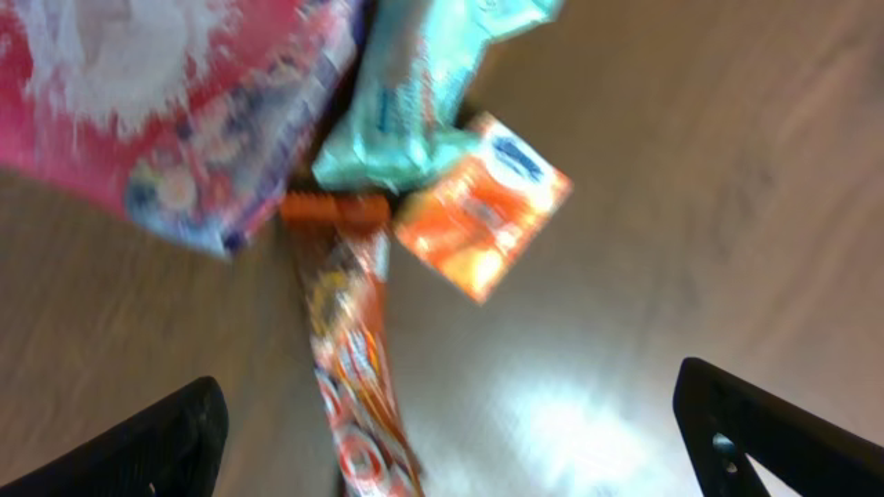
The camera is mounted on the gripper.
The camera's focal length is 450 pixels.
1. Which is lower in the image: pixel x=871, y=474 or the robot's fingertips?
pixel x=871, y=474
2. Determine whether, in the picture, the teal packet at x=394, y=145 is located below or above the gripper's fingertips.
above
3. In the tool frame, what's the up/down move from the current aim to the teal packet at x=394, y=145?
up by 3 centimetres
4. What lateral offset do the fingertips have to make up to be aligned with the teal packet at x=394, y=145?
left by 2 centimetres
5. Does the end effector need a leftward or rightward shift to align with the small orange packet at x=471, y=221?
right
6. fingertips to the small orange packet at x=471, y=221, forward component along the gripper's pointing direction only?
12 centimetres
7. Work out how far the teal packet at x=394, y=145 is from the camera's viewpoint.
18 centimetres
